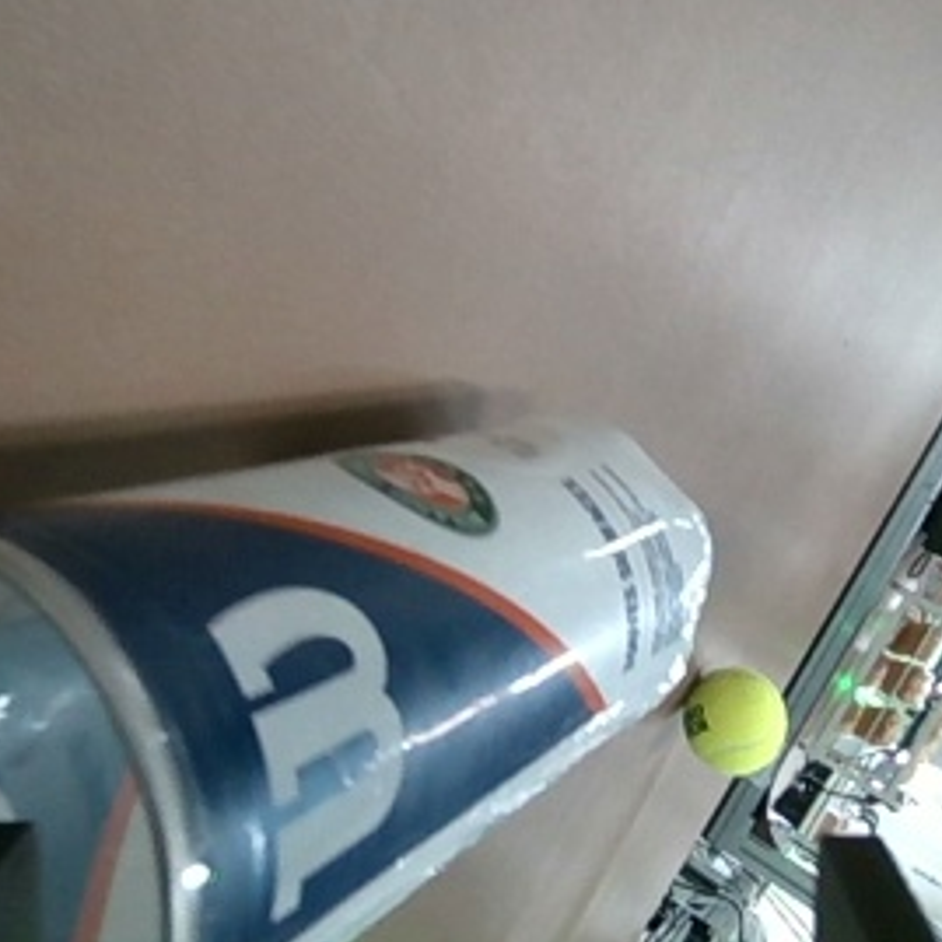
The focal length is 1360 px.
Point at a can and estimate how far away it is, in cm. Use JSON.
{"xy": [260, 691], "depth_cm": 16.3}
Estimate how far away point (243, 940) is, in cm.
15.6
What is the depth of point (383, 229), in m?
0.25
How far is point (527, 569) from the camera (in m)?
0.22
